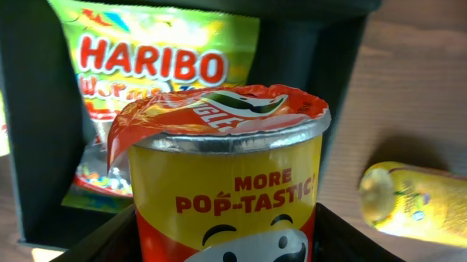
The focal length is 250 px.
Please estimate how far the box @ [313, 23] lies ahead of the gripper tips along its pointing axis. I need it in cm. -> 12.3 centimetres.
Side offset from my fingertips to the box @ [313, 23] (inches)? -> Right: 2.5 inches.
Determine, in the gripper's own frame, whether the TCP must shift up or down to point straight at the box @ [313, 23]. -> Up.
